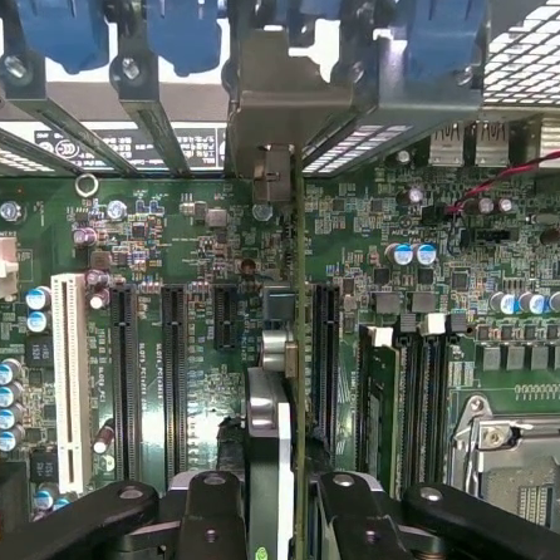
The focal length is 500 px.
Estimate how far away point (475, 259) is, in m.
0.21
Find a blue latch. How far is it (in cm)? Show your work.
Position in the image: (182, 32)
Opposite edges: (147, 28), (220, 28)
Size in the image = 220 - 147 = 73 px
Actual size ≈ 1.2 cm
Depth = focal length * actual size / size in the image = 500 * 1.2 / 73 = 8.2 cm
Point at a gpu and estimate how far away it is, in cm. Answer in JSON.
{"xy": [270, 420], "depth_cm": 12.9}
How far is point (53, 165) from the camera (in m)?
0.17
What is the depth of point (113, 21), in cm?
8.5
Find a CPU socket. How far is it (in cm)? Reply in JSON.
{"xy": [539, 465], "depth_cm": 21.4}
